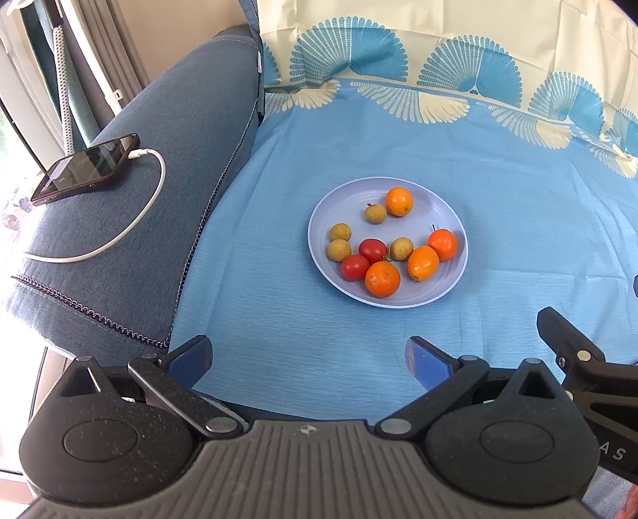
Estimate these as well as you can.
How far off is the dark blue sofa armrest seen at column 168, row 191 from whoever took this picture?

Approximately 0.294 metres.

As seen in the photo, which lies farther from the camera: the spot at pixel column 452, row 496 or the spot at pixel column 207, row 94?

The spot at pixel column 207, row 94.

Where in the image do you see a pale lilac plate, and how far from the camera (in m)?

column 403, row 299, 0.312 metres

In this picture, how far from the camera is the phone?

Approximately 0.244 metres.

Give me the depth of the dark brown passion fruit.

No dark brown passion fruit visible.

